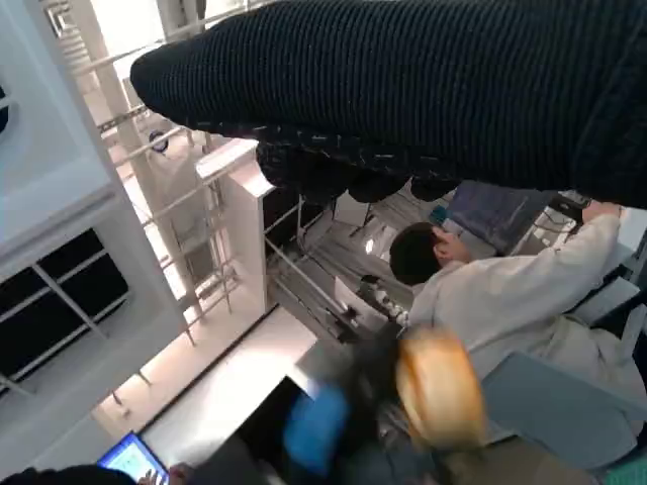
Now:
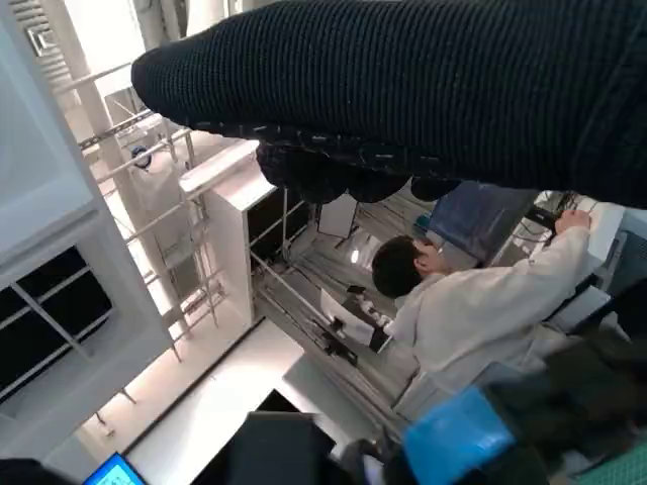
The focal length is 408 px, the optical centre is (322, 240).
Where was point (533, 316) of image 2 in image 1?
[558, 306]
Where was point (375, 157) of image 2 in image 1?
on the gripper
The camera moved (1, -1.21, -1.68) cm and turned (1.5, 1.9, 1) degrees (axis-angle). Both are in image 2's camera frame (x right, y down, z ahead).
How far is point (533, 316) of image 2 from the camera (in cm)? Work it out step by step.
Same point in image 1: (558, 306)
Lens distortion: small
Without the rotation = (558, 306) rotated by (-1.5, -1.9, -1) degrees = (542, 312)
Shift in x = 542 - 533 = 9 px, too small to triangulate
Estimated depth ≈ 90.7 cm
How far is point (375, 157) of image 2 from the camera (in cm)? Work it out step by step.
Same point in image 1: it moves with the camera, so can't triangulate
Estimated depth ≈ 7.0 cm
